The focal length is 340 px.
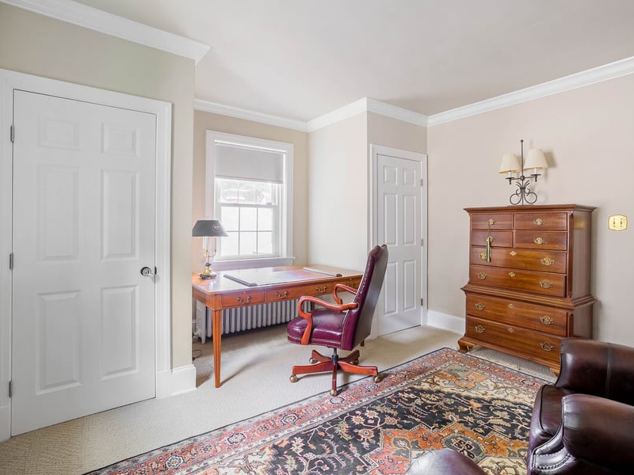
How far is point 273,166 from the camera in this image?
432cm

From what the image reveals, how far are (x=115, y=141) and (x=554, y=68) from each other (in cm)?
356

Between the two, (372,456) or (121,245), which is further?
(121,245)

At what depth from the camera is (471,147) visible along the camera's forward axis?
12.5 ft

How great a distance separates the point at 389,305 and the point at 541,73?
8.94ft

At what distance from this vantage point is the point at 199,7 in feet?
7.06

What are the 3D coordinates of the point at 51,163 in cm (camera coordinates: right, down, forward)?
(-164, -46, 215)

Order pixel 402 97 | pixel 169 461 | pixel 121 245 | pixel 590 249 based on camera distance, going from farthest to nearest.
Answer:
pixel 402 97, pixel 590 249, pixel 121 245, pixel 169 461

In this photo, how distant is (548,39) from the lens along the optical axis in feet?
7.84

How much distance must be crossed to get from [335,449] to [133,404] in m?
1.49

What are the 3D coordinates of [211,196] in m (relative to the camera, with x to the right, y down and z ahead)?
(-1.18, -0.46, 3.86)

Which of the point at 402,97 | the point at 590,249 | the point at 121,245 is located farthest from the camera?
the point at 402,97

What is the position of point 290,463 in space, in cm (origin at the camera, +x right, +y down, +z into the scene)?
(-14, 120, 180)

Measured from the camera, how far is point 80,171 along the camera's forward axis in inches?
87.9

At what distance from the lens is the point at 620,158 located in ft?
9.08

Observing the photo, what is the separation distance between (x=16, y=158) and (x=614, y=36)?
4.03 m

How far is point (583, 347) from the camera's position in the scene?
1666mm

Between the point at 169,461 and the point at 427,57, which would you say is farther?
the point at 427,57

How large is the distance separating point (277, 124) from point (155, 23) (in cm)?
205

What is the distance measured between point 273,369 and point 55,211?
2.01m

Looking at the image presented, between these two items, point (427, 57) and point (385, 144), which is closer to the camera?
point (427, 57)

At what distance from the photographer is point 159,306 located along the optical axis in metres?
2.50

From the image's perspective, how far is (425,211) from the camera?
428 centimetres
